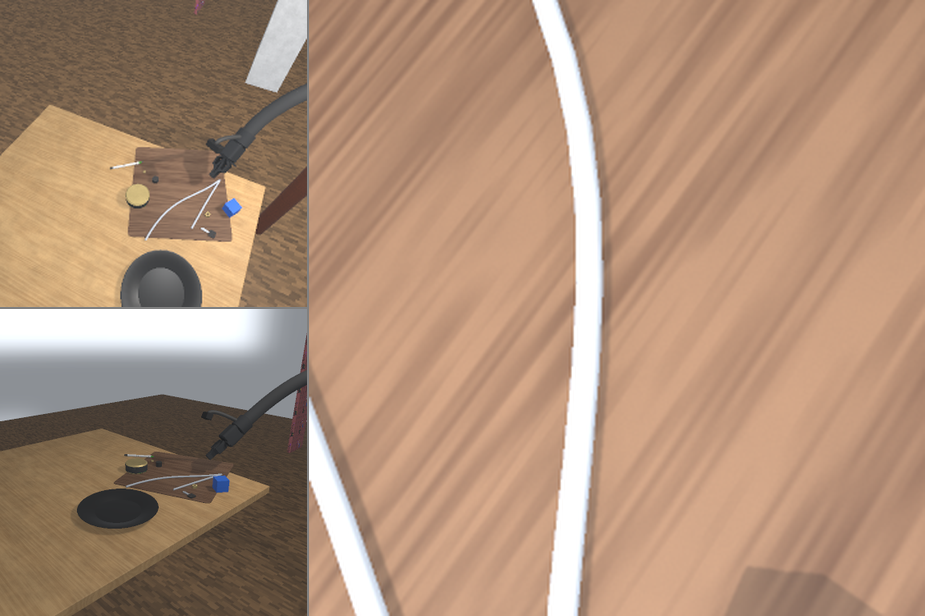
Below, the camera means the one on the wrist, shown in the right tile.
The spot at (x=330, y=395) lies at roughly 9.1 in from the camera.
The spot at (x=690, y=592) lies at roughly 7.9 in from the camera.
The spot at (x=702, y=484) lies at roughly 8.3 in from the camera.
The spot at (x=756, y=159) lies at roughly 9.8 in from the camera.
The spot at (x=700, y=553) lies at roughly 8.0 in from the camera.
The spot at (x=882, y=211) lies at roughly 9.3 in from the camera.
